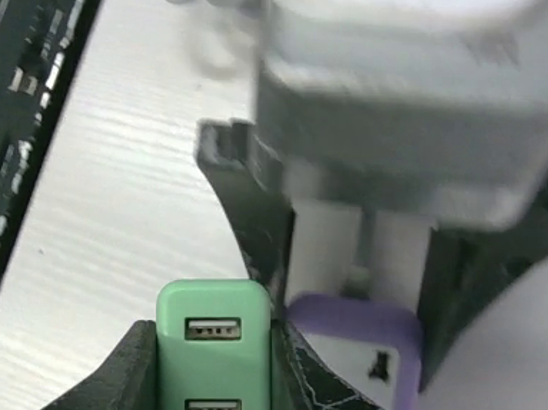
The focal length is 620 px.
The distance from the camera to point (465, 20) is 3.1 inches.
Comparing point (116, 92) with point (418, 319), the object at greater depth is point (116, 92).
By my estimate, point (122, 185) is 10.8 inches from the camera.
Taking depth into account, point (418, 319) and point (32, 60) are 8.3 inches apart.
Given point (505, 122) and point (32, 60), the farther one from the lens is point (32, 60).
